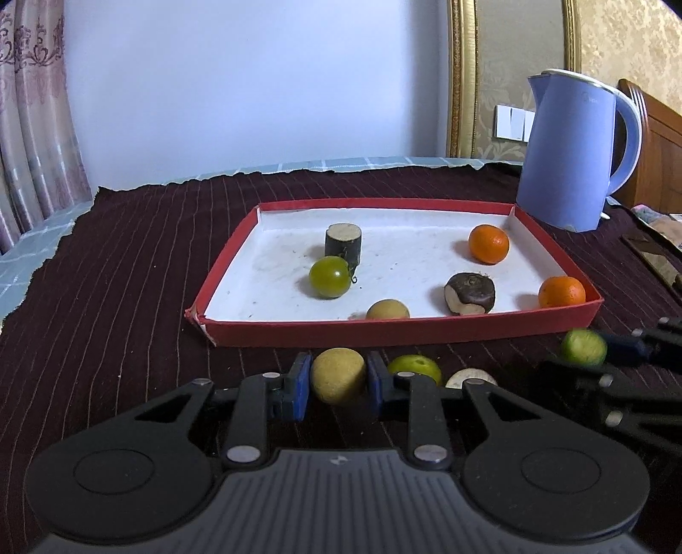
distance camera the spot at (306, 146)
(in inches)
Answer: Somewhere near 33.0 inches.
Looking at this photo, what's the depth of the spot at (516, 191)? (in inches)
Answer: Approximately 18.7 inches.
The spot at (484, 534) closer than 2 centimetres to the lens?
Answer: Nope
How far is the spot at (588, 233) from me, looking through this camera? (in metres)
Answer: I'd estimate 0.337 metres.
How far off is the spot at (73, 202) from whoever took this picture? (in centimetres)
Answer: Somewhere near 84.3 centimetres.
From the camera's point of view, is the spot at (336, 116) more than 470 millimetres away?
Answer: Yep
